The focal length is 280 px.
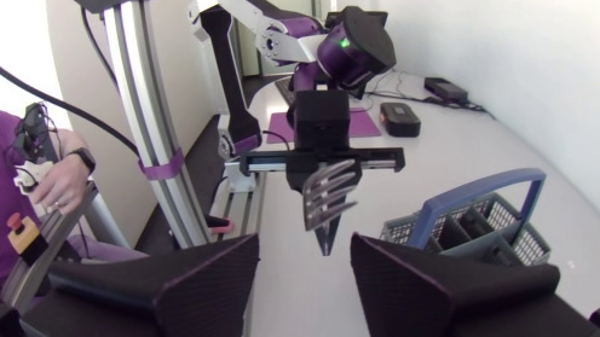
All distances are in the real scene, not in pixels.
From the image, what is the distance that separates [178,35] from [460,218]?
2.557m

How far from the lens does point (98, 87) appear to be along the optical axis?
3.745 feet

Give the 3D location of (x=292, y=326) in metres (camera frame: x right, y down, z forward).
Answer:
(-0.013, 0.224, 0.343)

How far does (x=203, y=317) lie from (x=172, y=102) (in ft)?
7.683

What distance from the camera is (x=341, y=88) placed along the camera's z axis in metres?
0.262

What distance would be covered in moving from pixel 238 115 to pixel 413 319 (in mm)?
493

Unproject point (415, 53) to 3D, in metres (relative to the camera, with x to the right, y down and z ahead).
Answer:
(0.760, -0.764, 1.596)

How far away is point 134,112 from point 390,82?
52.91 inches

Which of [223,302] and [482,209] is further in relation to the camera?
[482,209]

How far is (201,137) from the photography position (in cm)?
258.8

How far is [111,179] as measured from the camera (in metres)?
1.262

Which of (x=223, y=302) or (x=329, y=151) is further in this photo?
(x=329, y=151)

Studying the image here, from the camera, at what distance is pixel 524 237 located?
0.306 meters

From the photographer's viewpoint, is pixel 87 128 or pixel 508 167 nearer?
pixel 508 167

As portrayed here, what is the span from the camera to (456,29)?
1.072 m

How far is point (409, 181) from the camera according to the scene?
2.003ft

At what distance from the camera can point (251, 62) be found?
14.309 feet

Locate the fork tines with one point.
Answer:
(328, 191)
